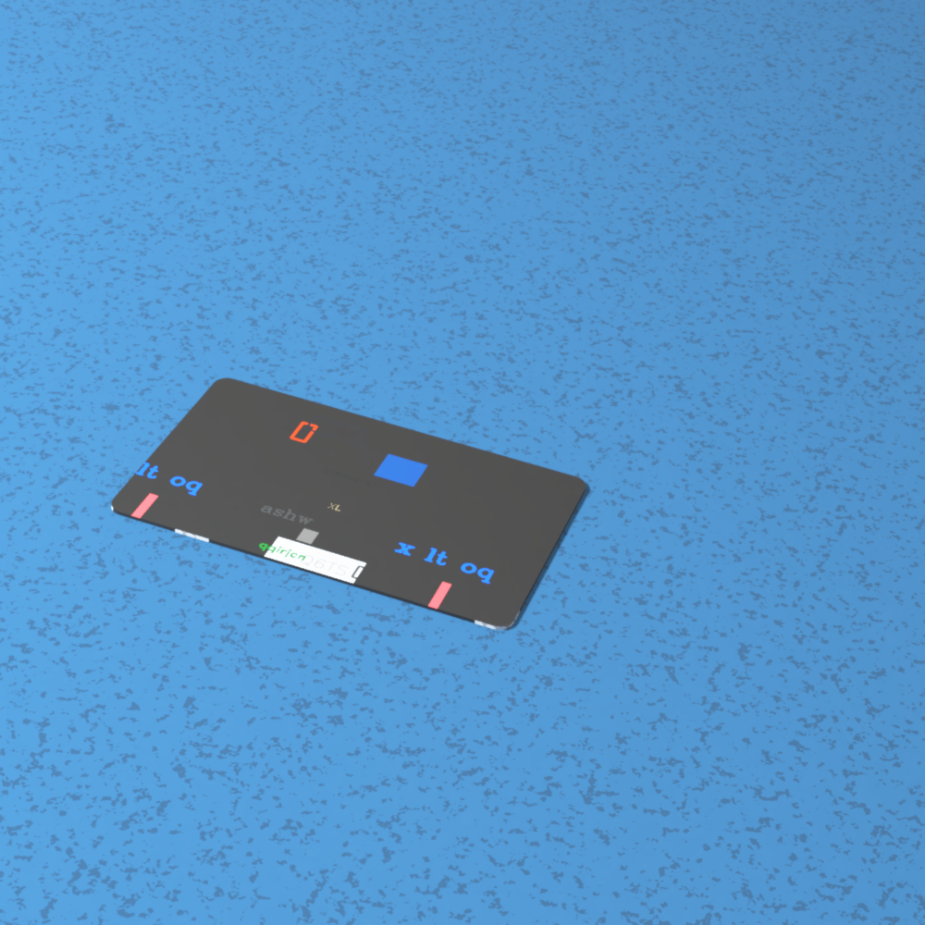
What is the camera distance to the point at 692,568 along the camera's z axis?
0.420m

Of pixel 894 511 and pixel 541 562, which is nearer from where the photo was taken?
pixel 541 562

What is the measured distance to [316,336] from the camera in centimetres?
47.7

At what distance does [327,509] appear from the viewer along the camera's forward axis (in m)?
0.423

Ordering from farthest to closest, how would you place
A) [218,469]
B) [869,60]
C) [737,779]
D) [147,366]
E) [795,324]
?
[869,60], [795,324], [147,366], [218,469], [737,779]

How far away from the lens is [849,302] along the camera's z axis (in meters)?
0.512

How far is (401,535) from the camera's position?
418 millimetres

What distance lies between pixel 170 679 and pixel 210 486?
0.058 metres

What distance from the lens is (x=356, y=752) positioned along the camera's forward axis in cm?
36.8

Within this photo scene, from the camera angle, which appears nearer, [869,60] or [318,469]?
[318,469]

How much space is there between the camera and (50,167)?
0.529m

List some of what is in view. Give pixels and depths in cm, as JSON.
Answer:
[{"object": "card", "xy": [356, 501], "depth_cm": 42.6}]

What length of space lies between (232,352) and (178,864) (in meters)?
0.155

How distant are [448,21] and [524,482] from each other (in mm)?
233

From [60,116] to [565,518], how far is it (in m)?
0.207

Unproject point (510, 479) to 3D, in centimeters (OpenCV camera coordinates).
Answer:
(1.0, 0.4, 43.7)

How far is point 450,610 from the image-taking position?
1.314 ft

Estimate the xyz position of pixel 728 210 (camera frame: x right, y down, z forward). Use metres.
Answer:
(0.070, -0.066, 0.545)
